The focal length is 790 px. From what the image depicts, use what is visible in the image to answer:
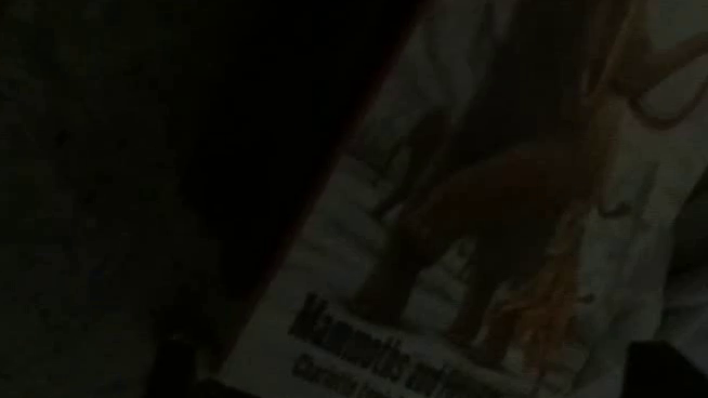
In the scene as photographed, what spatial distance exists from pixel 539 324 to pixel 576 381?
53mm

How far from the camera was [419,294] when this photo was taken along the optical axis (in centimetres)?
19.1

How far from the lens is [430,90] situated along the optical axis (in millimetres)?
172

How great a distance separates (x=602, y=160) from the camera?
0.758 feet

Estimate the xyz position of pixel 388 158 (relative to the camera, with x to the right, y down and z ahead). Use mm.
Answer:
(7, -8, 170)

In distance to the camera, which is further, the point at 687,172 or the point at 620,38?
the point at 687,172

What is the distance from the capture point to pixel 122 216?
0.626ft

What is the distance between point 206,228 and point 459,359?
76mm

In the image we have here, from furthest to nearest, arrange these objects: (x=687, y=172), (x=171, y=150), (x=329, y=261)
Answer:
(x=687, y=172), (x=171, y=150), (x=329, y=261)

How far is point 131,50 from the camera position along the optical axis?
0.590 ft

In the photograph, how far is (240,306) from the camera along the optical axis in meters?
0.158

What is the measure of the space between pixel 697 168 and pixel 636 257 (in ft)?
0.119

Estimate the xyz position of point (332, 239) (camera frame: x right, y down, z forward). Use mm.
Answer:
(-5, 9, 165)

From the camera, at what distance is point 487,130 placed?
0.622 feet

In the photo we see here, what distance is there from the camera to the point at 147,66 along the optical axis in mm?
184

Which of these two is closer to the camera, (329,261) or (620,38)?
(329,261)

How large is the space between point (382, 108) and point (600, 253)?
0.114 meters
